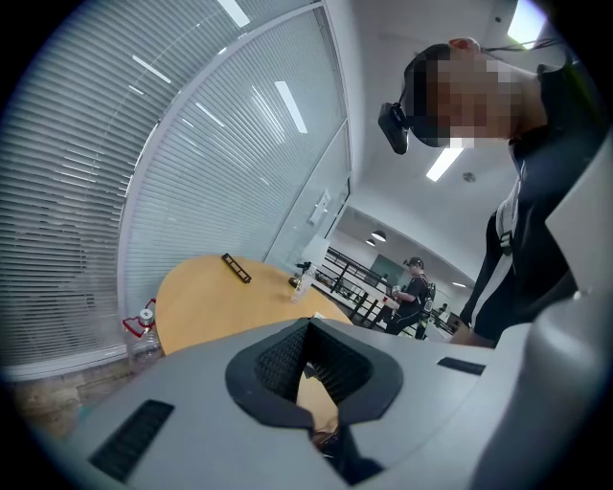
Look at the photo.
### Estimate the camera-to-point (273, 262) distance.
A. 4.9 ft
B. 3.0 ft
A

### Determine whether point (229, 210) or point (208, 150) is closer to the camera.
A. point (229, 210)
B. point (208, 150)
B

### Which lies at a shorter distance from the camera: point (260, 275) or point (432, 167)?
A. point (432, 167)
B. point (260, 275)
B

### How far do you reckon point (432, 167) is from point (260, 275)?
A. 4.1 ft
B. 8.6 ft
B

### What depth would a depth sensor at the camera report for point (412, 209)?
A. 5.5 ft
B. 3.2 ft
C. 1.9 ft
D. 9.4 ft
D

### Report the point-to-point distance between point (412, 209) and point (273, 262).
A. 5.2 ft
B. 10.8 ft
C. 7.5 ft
B

